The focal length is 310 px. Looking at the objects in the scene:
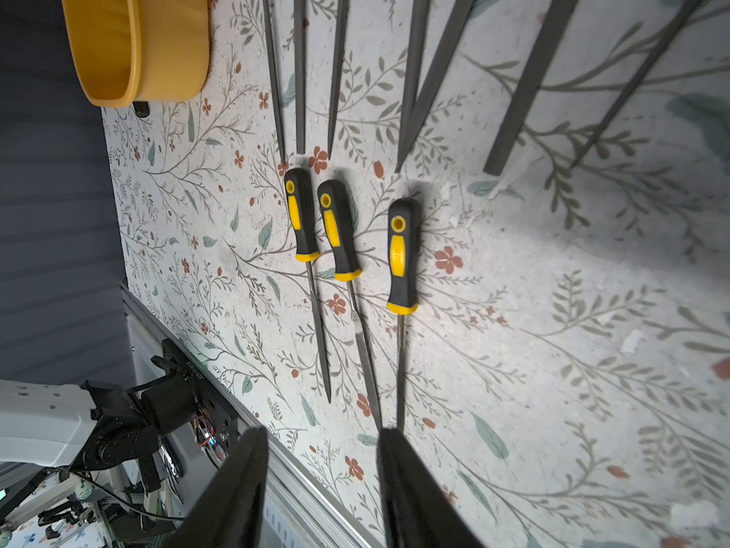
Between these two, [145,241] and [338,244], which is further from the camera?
[145,241]

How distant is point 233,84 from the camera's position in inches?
9.38

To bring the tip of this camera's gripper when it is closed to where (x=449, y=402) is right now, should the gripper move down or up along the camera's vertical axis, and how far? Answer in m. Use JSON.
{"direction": "down", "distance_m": 0.022}

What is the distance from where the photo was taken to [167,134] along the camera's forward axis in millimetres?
317

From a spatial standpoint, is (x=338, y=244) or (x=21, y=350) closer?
(x=338, y=244)

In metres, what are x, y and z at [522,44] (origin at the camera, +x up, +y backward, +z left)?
(0.088, -0.135, -0.064)

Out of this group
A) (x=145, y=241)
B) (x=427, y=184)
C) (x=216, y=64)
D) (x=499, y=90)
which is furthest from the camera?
(x=145, y=241)

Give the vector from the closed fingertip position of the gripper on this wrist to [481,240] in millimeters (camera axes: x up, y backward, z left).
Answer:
(65, -66, -69)

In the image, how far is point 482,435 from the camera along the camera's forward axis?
18.6 cm

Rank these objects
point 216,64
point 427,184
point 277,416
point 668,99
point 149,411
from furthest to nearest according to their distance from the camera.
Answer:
point 149,411, point 277,416, point 216,64, point 427,184, point 668,99

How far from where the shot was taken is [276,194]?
0.238m

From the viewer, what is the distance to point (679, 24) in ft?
0.368

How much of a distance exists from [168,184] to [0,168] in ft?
0.964

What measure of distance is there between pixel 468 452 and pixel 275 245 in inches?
7.54

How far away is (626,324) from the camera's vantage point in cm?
13.9

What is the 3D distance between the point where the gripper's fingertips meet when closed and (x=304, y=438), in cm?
22.6

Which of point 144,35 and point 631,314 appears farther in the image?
point 144,35

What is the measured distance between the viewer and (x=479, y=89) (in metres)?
0.146

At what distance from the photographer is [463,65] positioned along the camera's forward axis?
0.147 m

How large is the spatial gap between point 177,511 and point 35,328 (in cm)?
47.3

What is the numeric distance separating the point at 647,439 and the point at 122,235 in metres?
0.642

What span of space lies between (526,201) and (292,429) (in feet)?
0.902

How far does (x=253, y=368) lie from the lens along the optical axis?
0.320 metres

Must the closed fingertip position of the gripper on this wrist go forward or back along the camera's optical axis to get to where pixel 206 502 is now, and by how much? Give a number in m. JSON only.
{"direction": "back", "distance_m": 0.034}

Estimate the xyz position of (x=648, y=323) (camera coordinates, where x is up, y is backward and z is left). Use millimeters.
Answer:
(-18, -135, -109)

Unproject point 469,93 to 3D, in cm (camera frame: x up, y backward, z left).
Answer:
(7.9, -14.9, -4.8)

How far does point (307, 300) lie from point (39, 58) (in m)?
0.532
